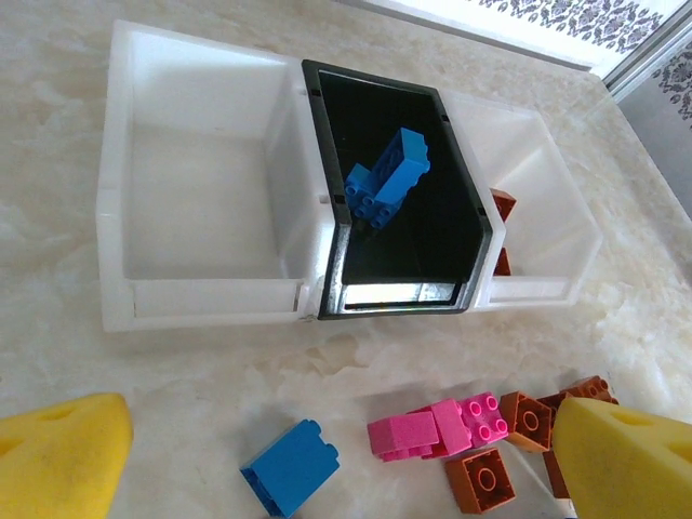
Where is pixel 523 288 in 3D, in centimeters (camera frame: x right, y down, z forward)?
(14.7, 2.0, 33.7)

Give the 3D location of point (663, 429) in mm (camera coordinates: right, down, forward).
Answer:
(58, 30, 75)

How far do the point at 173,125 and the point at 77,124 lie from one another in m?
0.07

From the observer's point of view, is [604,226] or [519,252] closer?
[519,252]

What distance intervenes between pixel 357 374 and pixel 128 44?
0.829 ft

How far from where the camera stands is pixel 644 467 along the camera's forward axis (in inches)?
2.68

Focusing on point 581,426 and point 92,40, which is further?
point 92,40

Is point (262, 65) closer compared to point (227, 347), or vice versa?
point (227, 347)

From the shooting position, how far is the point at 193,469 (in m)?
0.23

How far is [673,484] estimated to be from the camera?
0.206ft

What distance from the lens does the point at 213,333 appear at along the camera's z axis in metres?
0.27

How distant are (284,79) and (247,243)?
0.395ft

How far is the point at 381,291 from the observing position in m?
0.28

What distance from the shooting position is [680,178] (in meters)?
0.68

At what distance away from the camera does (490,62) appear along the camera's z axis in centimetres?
58.7

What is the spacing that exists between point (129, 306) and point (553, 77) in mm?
684

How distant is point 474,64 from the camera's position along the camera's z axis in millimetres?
567

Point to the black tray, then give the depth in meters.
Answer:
(335, 254), 0.254 meters
